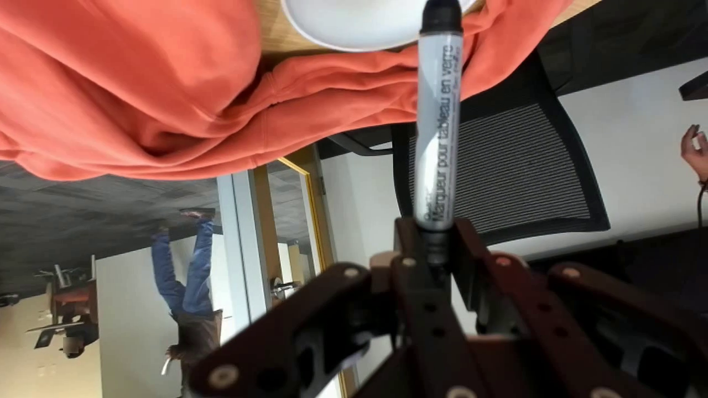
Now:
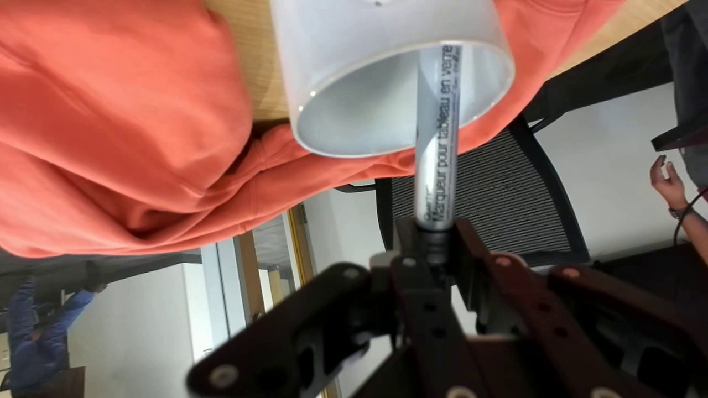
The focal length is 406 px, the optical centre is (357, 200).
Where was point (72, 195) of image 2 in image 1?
[86, 103]
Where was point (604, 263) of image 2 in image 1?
[627, 243]
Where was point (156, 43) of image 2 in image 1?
out of view
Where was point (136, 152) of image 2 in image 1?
[147, 64]
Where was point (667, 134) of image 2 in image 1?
[695, 81]
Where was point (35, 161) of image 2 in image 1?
[47, 60]
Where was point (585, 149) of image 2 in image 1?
[614, 125]
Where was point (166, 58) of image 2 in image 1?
out of view
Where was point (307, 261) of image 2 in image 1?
[325, 233]
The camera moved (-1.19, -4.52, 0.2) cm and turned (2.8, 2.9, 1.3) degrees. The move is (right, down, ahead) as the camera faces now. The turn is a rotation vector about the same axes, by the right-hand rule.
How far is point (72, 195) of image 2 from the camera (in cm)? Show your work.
Match in image 1: (86, 103)
Lens distortion: small
With the camera's turn undone = (86, 103) rotated by (-2.8, -2.9, -1.3) degrees = (56, 127)
Shift in y = 127 − 195 = -68 px
Pixels from centre = 127 − 200 = -73 px
Depth = (focal length × move down − pixels from centre × move ahead) ÷ shift = (406 × (-4.52) − (-73) × 0.2) ÷ (-68) = (-1835.12 − (-14.6)) ÷ (-68) = -1820.52 ÷ (-68) = 26.8 cm
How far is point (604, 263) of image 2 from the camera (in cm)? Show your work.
Match in image 1: (627, 243)
Lens distortion: small
With the camera's turn undone = (627, 243) rotated by (-2.8, -2.9, -1.3) degrees = (601, 256)
Shift in y = 256 − 263 = -7 px, too small to triangulate
Depth ≈ 233.8 cm
